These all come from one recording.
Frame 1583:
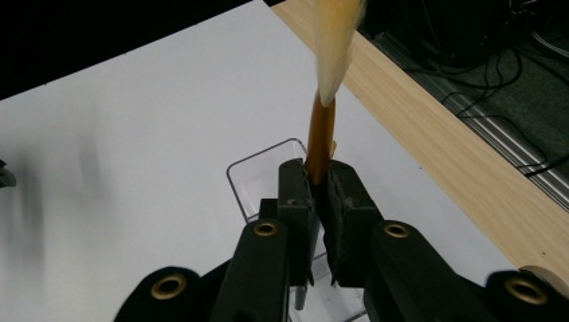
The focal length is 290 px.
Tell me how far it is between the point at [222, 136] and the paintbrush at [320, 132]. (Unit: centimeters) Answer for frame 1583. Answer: Straight line: 29.1 centimetres.
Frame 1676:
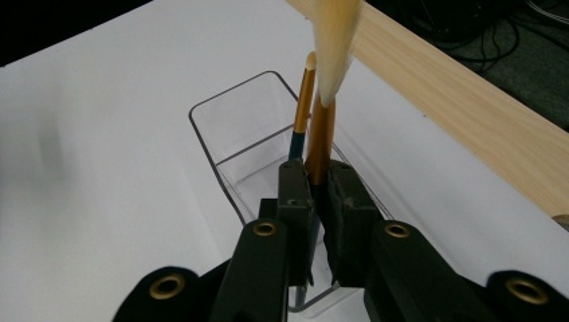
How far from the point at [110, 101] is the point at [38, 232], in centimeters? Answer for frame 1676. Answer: roughly 16.1 centimetres
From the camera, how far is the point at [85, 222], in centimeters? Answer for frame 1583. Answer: The camera is 32.5 centimetres from the point at [85, 222].
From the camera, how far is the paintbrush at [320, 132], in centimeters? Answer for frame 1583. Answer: It's about 9.0 centimetres away.
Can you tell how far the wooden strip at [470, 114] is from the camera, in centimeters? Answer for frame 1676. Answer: The camera is 29.8 centimetres from the wooden strip at [470, 114].
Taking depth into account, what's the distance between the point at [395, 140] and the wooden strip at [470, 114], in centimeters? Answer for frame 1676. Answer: approx 9.8 centimetres
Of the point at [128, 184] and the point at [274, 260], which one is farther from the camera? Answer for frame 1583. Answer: Looks like the point at [128, 184].
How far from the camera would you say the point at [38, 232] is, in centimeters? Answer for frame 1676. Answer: It's about 27.1 centimetres away.
